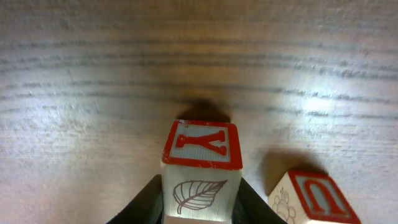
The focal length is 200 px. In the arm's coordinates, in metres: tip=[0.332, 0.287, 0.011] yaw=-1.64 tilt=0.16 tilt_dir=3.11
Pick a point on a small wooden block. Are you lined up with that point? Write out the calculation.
Small wooden block: at (200, 168)
Spot straight below the gripper: (196, 185)
Gap right in the picture ~ 0.001 m
Gap up in the picture ~ 0.025 m
Picture right, in the arm's axes = (cos(yaw), sin(yaw)) = (cos(-1.64), sin(-1.64)) = (-0.069, -0.998)
Picture up, in the arm's axes = (-sin(yaw), cos(yaw)) = (0.998, -0.069)
Move = gap right * picture right + gap up * picture up = 0.001 * (-0.069, -0.998) + 0.025 * (0.998, -0.069) = (0.025, -0.003) m
New position = tip + move = (0.332, 0.287) + (0.025, -0.003) = (0.357, 0.284) m
Length of the move = sqrt(0.025**2 + (-0.003)**2) = 0.025 m
Lined up (within 0.02 m)? 0.025 >= 0.02, so no
